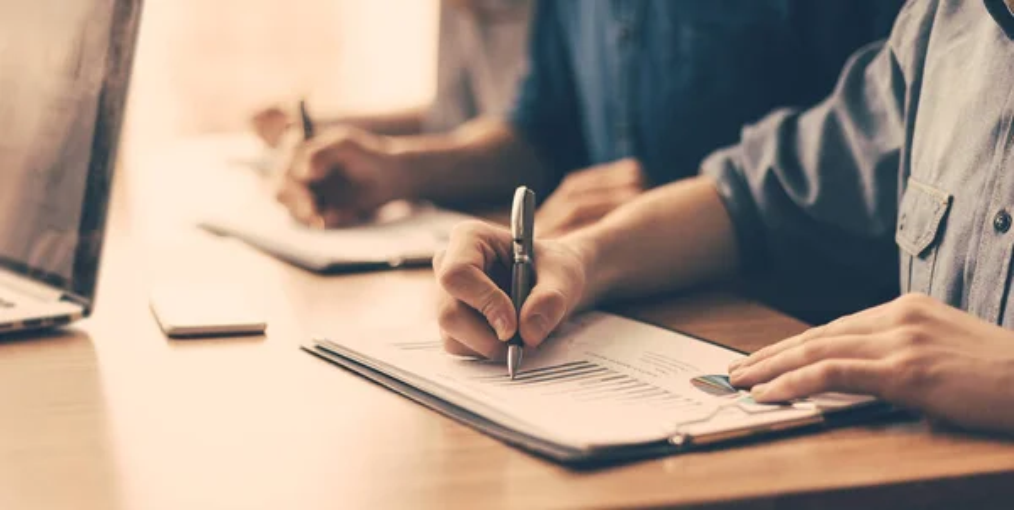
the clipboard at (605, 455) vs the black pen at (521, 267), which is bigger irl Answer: The bigger one is the clipboard.
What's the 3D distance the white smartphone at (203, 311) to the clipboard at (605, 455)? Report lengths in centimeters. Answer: Close to 43 cm.
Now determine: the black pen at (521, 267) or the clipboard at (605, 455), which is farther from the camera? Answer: My answer is the black pen.
